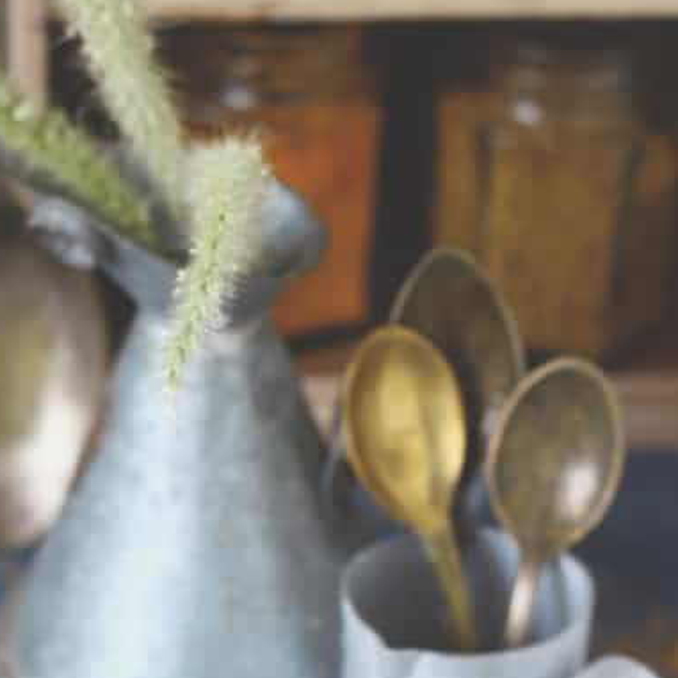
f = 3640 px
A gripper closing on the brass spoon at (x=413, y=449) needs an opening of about 3.5 cm.
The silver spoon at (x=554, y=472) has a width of 3.7 cm.
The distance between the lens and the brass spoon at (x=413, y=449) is 104.5 cm.
